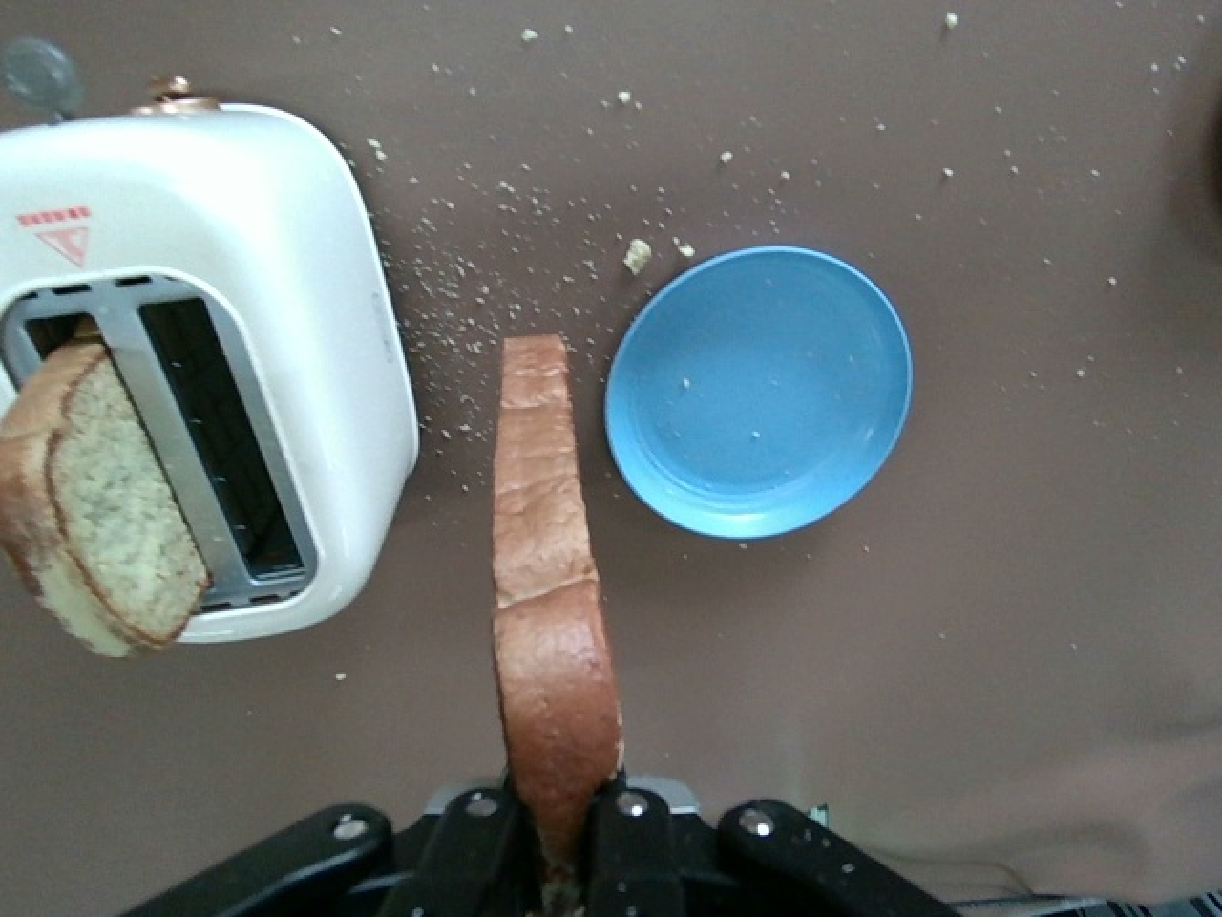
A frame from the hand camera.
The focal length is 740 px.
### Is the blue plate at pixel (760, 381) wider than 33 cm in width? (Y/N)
N

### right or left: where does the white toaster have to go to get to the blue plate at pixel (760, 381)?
Right

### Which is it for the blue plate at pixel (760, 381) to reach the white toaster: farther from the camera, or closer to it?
Closer

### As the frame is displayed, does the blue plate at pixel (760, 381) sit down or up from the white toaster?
Down

